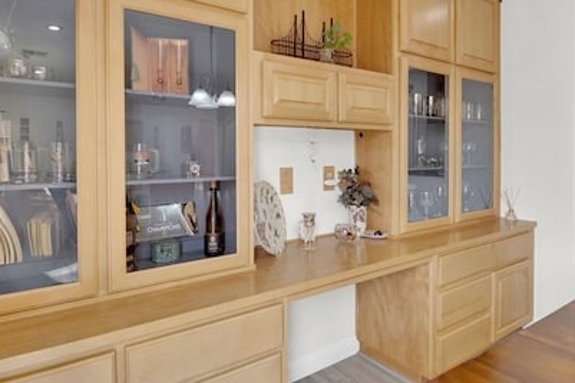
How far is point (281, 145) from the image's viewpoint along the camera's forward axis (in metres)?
2.16

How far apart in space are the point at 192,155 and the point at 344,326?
63.6 inches

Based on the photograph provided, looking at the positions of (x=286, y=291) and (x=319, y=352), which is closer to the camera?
(x=286, y=291)

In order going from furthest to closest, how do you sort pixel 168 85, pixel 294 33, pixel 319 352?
1. pixel 319 352
2. pixel 294 33
3. pixel 168 85

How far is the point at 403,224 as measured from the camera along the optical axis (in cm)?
231

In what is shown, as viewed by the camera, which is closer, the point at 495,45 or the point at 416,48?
the point at 416,48

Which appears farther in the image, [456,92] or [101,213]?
[456,92]

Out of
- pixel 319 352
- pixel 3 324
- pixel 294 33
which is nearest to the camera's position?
pixel 3 324

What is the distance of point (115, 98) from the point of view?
50.6 inches

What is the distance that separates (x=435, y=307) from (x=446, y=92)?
4.37 feet

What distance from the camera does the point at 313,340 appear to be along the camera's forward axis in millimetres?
2444

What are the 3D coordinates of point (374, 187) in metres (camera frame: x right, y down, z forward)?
(0.53, -0.04, 2.36)

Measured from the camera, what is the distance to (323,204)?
7.82ft

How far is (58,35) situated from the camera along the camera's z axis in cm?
123

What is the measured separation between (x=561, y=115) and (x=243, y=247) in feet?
7.90

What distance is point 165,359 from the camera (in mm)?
1247

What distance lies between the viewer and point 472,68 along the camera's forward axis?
8.56ft

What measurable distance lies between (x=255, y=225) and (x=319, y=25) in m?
1.23

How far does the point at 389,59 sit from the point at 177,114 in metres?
1.29

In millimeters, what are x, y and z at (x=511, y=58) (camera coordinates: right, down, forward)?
(1663, -1002, 2835)

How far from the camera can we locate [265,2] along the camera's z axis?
1971 millimetres

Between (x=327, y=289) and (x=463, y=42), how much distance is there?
6.32 feet

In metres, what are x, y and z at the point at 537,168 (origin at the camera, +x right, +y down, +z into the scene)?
(1.78, -0.18, 2.80)
